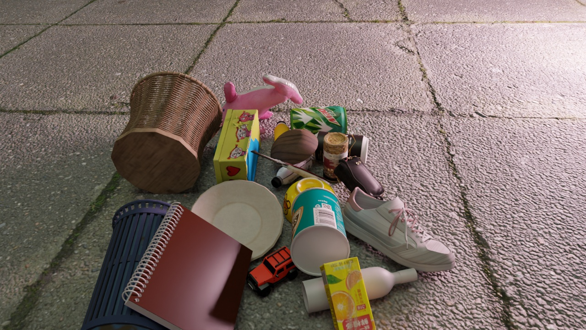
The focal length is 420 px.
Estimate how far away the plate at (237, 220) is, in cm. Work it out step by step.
Edge pixels: (208, 188), (276, 242)
Actual span ~ 17.3 cm
Span in pixels = sqrt((276 - 208)**2 + (242 - 188)**2) = 87 px
Depth = focal length * actual span / span in pixels = 420 * 17.3 / 87 = 83.5 cm
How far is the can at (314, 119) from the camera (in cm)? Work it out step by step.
Edge pixels: (290, 120), (346, 119)
Actual span ~ 15.0 cm
Span in pixels = sqrt((346 - 290)**2 + (120 - 119)**2) = 56 px
Depth = focal length * actual span / span in pixels = 420 * 15.0 / 56 = 112.5 cm
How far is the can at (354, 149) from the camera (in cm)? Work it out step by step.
Edge pixels: (317, 146), (368, 150)
Actual span ~ 12.3 cm
Span in pixels = sqrt((368 - 317)**2 + (150 - 146)**2) = 51 px
Depth = focal length * actual span / span in pixels = 420 * 12.3 / 51 = 101.3 cm
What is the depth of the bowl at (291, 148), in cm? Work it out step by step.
Edge pixels: (271, 146), (317, 146)
Actual span ~ 10.7 cm
Span in pixels = 317 - 271 = 46 px
Depth = focal length * actual span / span in pixels = 420 * 10.7 / 46 = 97.7 cm
